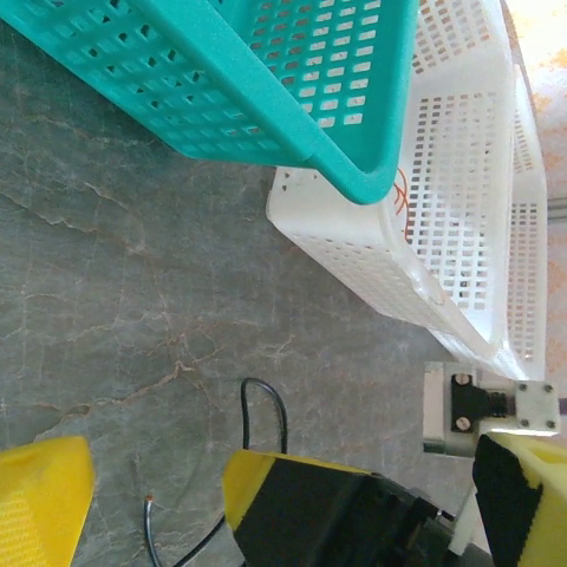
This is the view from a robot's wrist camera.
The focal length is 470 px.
Input: Which way should you move, and how far in each direction, so you point directly at the teal basket at (x=321, y=77), in centimetres?
Output: 2.0 cm right / 6.4 cm up
Input: Is the white perforated plastic basket at (x=466, y=233) less than 100 cm from the gripper's fingertips?
Output: yes
Input: How far is it, along the gripper's heading, from the fingertips to the teal basket at (x=321, y=77), in centimetres?
Output: roughly 19.1 cm
